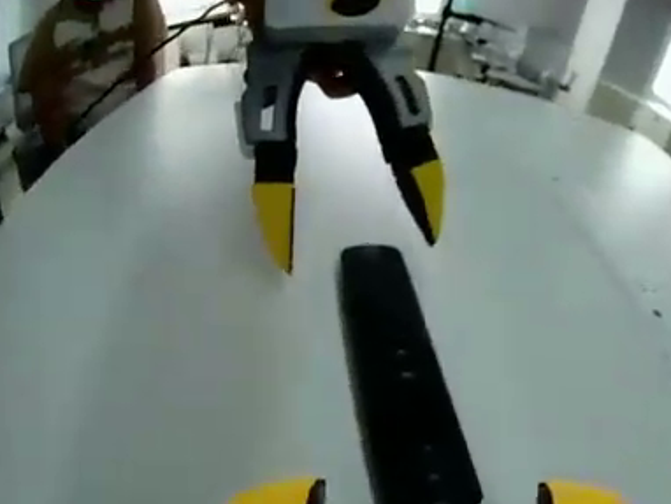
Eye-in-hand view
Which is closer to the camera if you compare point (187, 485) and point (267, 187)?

Point (187, 485).

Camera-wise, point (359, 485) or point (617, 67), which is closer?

Point (359, 485) is in front.

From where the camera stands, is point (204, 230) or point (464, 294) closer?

The nearer one is point (464, 294).

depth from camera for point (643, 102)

2223 mm.

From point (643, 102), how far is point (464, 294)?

Roughly 3495 mm in a straight line.

